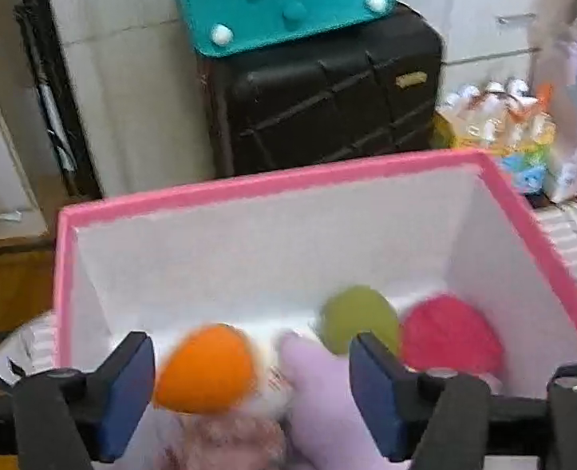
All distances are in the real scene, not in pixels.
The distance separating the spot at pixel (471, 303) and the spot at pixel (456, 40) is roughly 0.93 m.
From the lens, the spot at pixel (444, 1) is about 1.03 m away.
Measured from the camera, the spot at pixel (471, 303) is 0.31 m away.
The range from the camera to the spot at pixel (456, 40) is 1.11 m.
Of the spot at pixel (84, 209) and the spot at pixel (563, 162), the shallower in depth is the spot at pixel (84, 209).
